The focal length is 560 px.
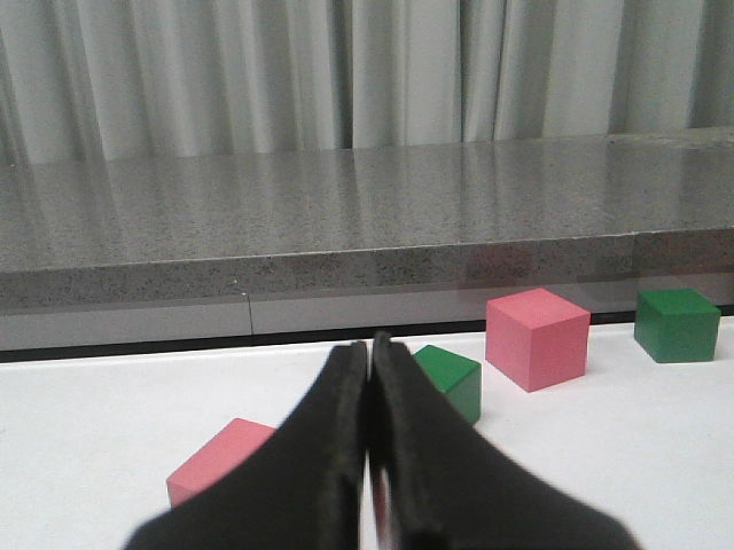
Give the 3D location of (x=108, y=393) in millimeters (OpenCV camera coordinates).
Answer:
(-229, 127, 501)

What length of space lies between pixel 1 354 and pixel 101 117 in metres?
0.675

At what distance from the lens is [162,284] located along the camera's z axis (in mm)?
537

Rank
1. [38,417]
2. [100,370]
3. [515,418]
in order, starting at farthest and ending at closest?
[100,370] → [38,417] → [515,418]

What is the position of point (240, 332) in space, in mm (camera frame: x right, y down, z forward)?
(-129, 85, 571)

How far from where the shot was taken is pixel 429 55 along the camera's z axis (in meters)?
1.101

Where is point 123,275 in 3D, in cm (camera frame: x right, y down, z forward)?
(-23.0, 2.5, 53.2)

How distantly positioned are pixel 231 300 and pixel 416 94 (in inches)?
28.34

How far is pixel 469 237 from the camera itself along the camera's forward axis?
1.805 ft

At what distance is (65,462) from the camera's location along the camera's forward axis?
41.6cm

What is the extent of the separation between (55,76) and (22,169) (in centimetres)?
19.4

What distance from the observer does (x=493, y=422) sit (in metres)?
0.433

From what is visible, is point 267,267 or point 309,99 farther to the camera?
point 309,99

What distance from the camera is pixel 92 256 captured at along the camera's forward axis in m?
0.554

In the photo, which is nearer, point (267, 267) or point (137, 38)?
point (267, 267)

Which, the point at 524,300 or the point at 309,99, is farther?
the point at 309,99

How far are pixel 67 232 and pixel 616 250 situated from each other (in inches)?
23.22

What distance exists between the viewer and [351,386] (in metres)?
0.099

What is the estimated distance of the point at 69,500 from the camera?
1.246ft

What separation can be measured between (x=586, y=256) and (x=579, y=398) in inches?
5.76

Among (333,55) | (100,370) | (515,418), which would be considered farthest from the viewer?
(333,55)

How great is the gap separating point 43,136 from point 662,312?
113.5 cm

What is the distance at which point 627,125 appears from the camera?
1209 millimetres
